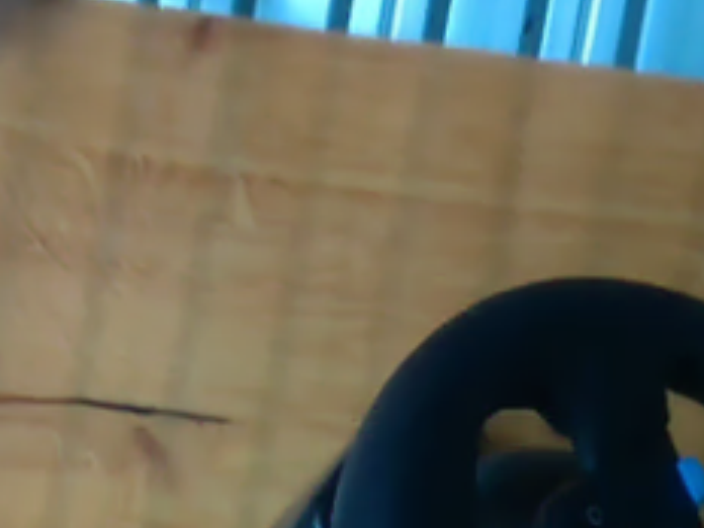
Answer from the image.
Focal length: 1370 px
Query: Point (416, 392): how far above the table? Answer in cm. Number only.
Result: 18.8
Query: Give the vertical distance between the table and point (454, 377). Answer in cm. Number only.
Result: 18.0
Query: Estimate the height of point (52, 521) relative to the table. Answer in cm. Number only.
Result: 0.0
